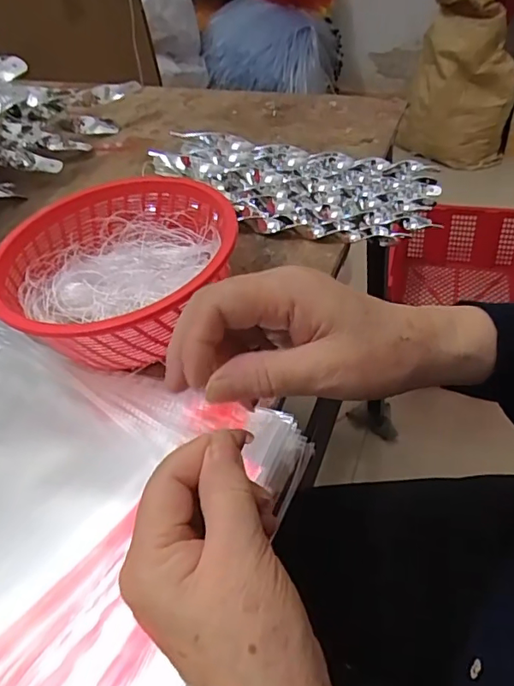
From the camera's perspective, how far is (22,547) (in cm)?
33.3

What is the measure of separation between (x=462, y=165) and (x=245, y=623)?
190.4 centimetres

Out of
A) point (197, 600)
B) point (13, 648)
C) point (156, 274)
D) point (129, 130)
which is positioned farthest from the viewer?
point (129, 130)

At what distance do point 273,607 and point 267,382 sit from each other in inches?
3.54

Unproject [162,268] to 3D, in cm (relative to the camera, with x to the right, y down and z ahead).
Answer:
(-7.7, -6.3, 45.1)

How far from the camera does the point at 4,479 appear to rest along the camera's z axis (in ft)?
1.200

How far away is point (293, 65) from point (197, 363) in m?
1.644

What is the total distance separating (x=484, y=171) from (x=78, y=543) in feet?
6.255

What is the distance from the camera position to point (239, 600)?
20.1 cm

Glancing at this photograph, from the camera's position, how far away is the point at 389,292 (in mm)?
1224

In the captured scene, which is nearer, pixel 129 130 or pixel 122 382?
pixel 122 382

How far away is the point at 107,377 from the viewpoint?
0.408 meters

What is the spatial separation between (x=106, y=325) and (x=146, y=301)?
0.075m

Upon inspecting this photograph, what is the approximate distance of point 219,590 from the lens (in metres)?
0.205

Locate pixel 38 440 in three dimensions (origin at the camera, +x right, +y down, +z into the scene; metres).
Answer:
(-0.145, 0.064, 0.376)

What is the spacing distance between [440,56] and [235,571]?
6.335ft

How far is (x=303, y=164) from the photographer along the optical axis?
20.96 inches

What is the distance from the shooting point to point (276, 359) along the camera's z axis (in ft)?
0.801

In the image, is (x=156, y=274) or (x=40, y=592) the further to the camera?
(x=156, y=274)

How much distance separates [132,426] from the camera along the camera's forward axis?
36.8 cm

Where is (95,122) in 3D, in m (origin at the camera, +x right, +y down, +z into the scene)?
(-0.211, -0.291, 0.711)

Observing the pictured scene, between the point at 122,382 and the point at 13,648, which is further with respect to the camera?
the point at 122,382

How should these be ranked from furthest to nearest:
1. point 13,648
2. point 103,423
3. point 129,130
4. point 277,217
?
point 129,130 → point 277,217 → point 103,423 → point 13,648
